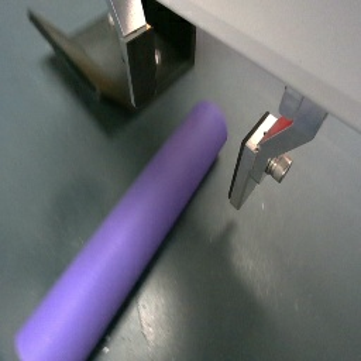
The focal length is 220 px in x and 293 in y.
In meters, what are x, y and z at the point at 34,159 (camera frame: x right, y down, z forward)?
(-0.117, -0.013, 0.180)

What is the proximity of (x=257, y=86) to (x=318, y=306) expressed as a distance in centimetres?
14.9

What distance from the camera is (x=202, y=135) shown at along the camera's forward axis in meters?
0.146

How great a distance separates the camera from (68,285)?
0.110 meters

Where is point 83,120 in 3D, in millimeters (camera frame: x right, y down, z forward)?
(-83, -40, 197)

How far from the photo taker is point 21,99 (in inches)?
8.24

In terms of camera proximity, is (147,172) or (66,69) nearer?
(147,172)

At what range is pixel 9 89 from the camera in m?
0.216

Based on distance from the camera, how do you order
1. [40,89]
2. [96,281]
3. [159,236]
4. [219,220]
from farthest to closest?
[40,89] > [219,220] > [159,236] > [96,281]

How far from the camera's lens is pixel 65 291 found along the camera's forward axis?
0.109 meters

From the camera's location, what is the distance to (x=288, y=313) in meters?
0.130

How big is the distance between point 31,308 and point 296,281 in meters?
0.165

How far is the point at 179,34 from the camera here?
0.687ft

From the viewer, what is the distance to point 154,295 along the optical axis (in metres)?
0.136

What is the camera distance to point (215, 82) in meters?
0.215

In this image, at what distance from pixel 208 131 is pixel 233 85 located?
8.6 cm

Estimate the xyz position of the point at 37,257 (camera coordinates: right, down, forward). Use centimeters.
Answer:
(-9.3, 3.9, 14.7)

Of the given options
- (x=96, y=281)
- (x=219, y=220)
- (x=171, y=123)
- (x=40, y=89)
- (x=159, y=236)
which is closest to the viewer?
(x=96, y=281)

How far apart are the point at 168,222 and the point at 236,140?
87mm

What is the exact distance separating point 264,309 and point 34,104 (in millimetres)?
230

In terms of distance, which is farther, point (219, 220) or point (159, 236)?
point (219, 220)

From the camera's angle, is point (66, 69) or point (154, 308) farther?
point (66, 69)

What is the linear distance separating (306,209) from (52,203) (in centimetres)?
18.6
